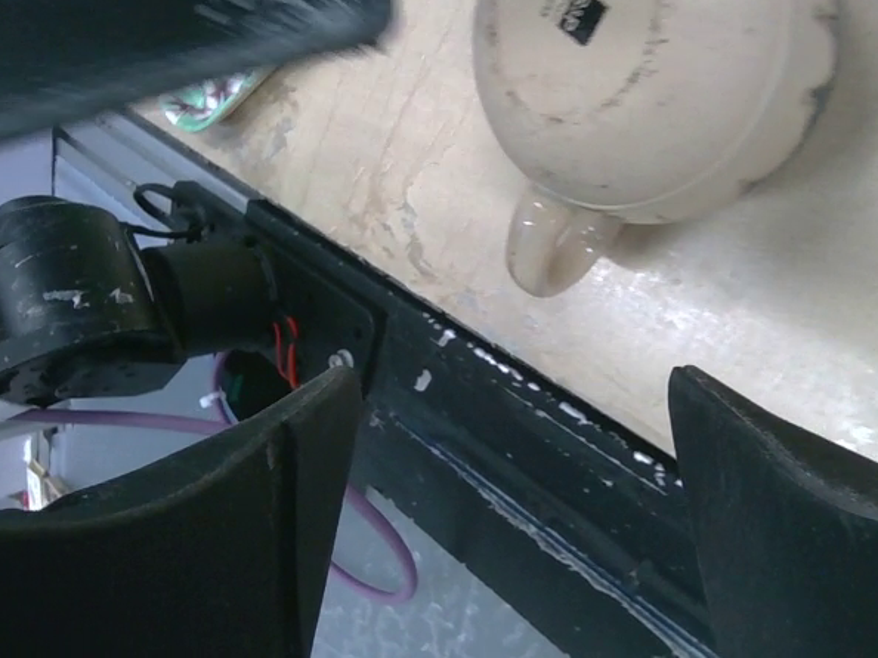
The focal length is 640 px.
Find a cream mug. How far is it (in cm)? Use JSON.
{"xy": [654, 52], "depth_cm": 14.3}
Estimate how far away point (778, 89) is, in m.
0.142
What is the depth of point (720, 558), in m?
0.112
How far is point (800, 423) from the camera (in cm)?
22.6
